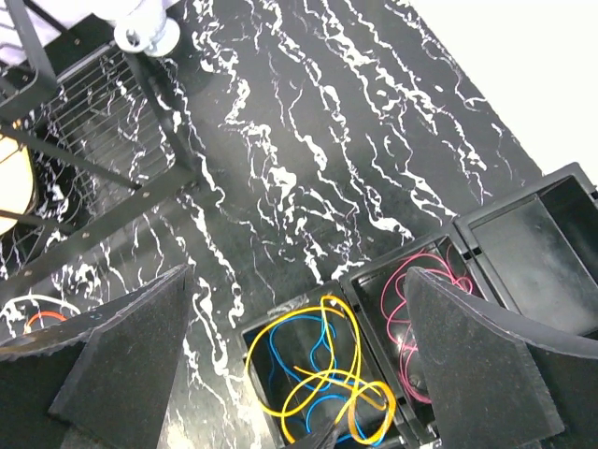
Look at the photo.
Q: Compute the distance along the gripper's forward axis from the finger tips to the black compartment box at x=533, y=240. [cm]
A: approx. 16.1 centimetres
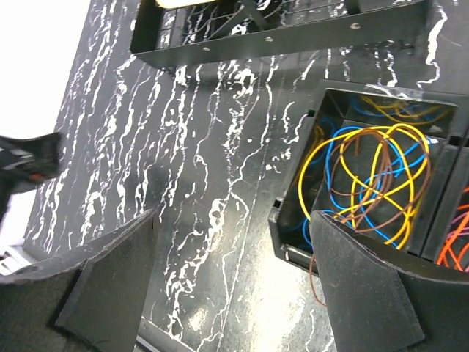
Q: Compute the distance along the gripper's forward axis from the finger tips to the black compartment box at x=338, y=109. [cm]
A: approx. 16.1 centimetres
